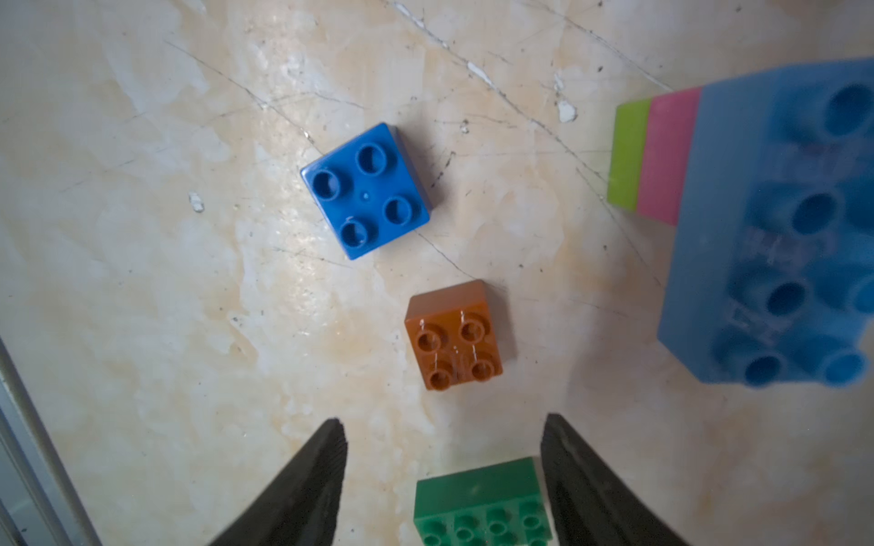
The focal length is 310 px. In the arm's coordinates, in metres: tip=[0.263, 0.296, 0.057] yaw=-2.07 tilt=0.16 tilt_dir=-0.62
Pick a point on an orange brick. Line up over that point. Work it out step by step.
Orange brick: pixel (454, 335)
Where the gripper would land: (439, 385)
Gap right in the picture: about 0.006 m
Gap up in the picture: about 0.019 m
Picture right, in the arm's axes = (cos(yaw), sin(yaw)) = (cos(-2.07), sin(-2.07)) = (-0.479, -0.878)
Picture up, in the arm's axes = (-sin(yaw), cos(yaw)) = (0.878, -0.479)
Move = gap right * picture right + gap up * picture up = 0.006 * (-0.479, -0.878) + 0.019 * (0.878, -0.479) = (0.014, -0.014) m
New position = tip + move = (0.263, 0.296) + (0.014, -0.014) = (0.277, 0.282) m
Length of the move = sqrt(0.014^2 + (-0.014)^2) = 0.01980 m
Lined up already (within 0.02 m)? 0.01980 < 0.02, so yes
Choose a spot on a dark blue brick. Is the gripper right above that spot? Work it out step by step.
Dark blue brick: pixel (366, 192)
Where the gripper would land: (439, 385)
Gap right in the picture: about -0.025 m
Gap up in the picture: about 0.068 m
Picture right, in the arm's axes = (cos(yaw), sin(yaw)) = (cos(-2.07), sin(-2.07)) = (-0.479, -0.878)
Picture up, in the arm's axes = (-sin(yaw), cos(yaw)) = (0.878, -0.479)
Move = gap right * picture right + gap up * picture up = -0.025 * (-0.479, -0.878) + 0.068 * (0.878, -0.479) = (0.072, -0.011) m
New position = tip + move = (0.263, 0.296) + (0.072, -0.011) = (0.335, 0.285) m
Length of the move = sqrt(0.072^2 + (-0.011)^2) = 0.073 m
Lined up (within 0.02 m)? 0.073 >= 0.02, so no
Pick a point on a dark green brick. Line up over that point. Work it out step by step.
Dark green brick: pixel (482, 505)
Where the gripper would land: (439, 385)
Gap right in the picture: about 0.021 m
Gap up in the picture: about -0.067 m
Picture right, in the arm's axes = (cos(yaw), sin(yaw)) = (cos(-2.07), sin(-2.07)) = (-0.479, -0.878)
Picture up, in the arm's axes = (-sin(yaw), cos(yaw)) = (0.878, -0.479)
Move = gap right * picture right + gap up * picture up = 0.021 * (-0.479, -0.878) + (-0.067) * (0.878, -0.479) = (-0.069, 0.014) m
New position = tip + move = (0.263, 0.296) + (-0.069, 0.014) = (0.194, 0.310) m
Length of the move = sqrt((-0.069)^2 + 0.014^2) = 0.070 m
Lined up already (within 0.02 m)? 0.070 >= 0.02, so no
